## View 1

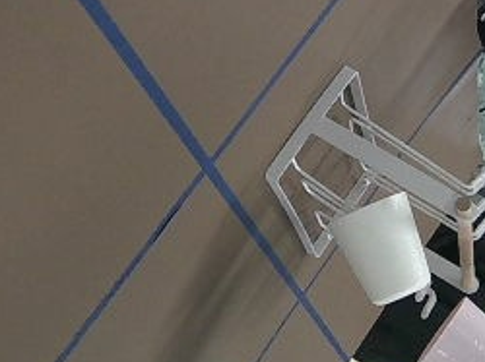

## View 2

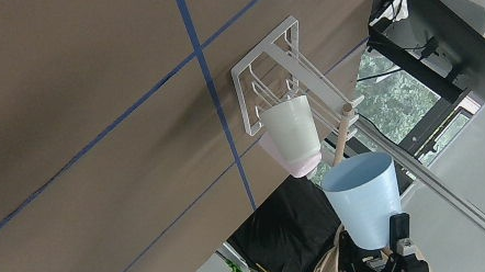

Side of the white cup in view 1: right.
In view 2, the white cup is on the right.
